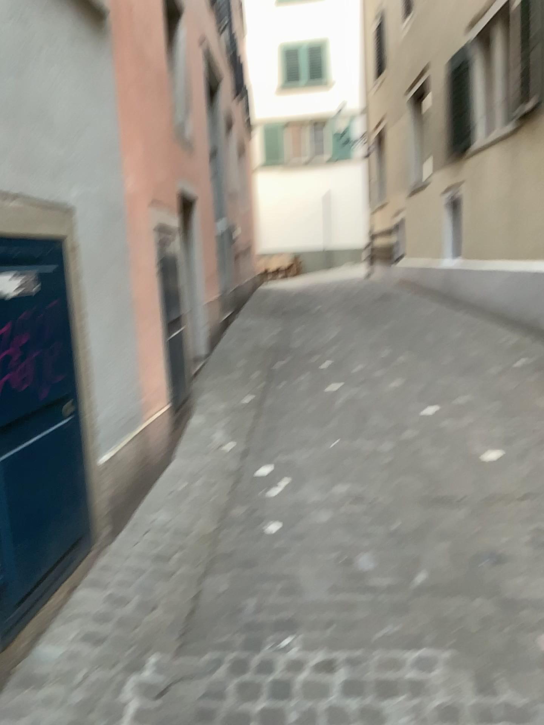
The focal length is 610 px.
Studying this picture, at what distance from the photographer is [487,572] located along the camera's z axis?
2.39 m

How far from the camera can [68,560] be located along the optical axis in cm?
227

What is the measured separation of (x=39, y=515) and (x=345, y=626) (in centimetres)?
113

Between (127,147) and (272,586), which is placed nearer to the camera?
(272,586)

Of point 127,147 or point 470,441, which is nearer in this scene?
point 127,147

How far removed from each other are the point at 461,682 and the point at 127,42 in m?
3.10

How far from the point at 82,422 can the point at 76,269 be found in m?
0.61

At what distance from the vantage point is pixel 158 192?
3.71 m

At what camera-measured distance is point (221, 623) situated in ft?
7.21

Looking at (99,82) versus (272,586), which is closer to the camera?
(272,586)

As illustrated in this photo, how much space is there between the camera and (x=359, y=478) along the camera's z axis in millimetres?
3307

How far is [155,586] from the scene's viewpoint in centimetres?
240

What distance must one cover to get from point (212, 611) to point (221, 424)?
2.05 m

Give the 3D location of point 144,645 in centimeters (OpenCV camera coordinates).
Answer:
(-44, 98, 208)

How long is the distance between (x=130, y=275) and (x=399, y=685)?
2135mm

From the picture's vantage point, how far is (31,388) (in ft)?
6.70

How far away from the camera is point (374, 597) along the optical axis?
229 centimetres

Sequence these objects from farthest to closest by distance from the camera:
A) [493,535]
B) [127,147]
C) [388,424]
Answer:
[388,424]
[127,147]
[493,535]

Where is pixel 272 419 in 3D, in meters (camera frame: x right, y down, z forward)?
(-0.01, 0.42, 4.38)

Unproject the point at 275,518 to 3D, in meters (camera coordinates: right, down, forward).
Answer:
(0.01, 0.76, 2.94)

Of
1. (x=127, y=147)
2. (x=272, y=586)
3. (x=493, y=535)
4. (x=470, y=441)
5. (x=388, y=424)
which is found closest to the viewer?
(x=272, y=586)

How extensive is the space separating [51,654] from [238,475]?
1561mm

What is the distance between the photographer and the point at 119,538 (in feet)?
8.84
